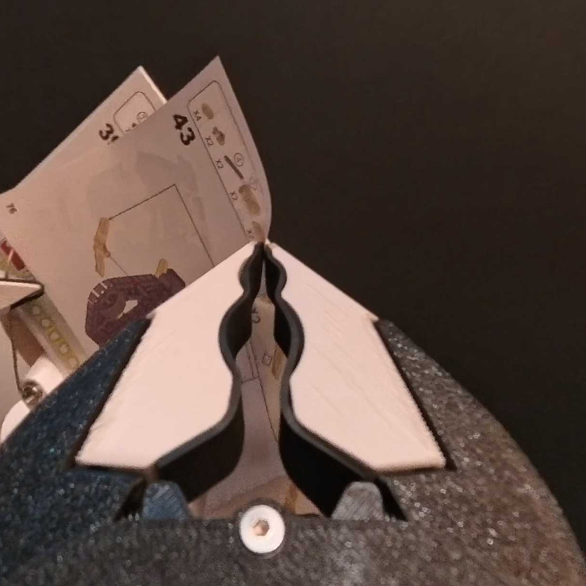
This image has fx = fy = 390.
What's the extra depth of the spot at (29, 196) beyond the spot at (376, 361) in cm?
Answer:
8.1 centimeters
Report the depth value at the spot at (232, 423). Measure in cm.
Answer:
7.1 centimeters
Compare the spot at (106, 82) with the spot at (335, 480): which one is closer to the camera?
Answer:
the spot at (335, 480)
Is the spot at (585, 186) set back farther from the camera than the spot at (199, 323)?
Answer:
yes
